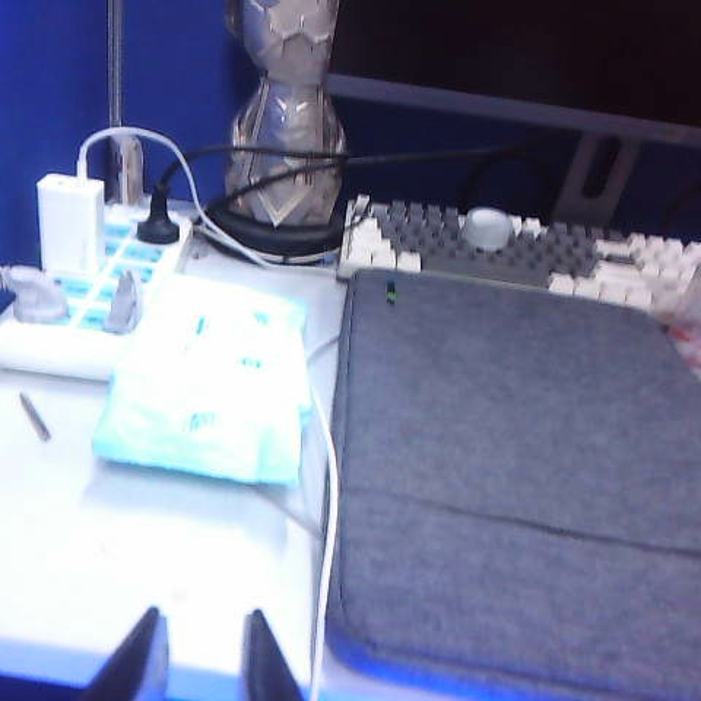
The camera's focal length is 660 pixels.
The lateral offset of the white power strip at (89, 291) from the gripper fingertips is 13.0 centimetres to the left.
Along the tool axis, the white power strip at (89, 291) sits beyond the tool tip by 39.4 centimetres.
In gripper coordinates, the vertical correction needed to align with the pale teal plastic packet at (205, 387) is 12.3 centimetres down.
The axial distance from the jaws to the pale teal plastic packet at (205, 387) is 25.8 centimetres.
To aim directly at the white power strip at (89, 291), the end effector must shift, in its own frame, down.
